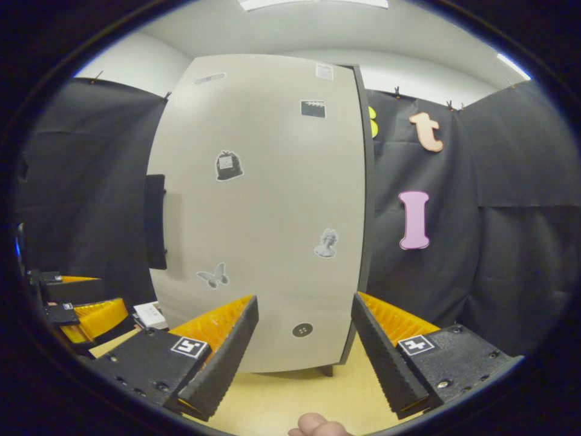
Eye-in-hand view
- the point at 437,180 observed depth (inches): 27
- the point at 229,188 observed depth (inches): 9
- the point at 444,264 observed depth (inches): 26
- the point at 351,132 observed depth (inches): 11
- the point at 443,294 observed depth (inches): 25
- the point at 413,226 observed depth (inches): 28
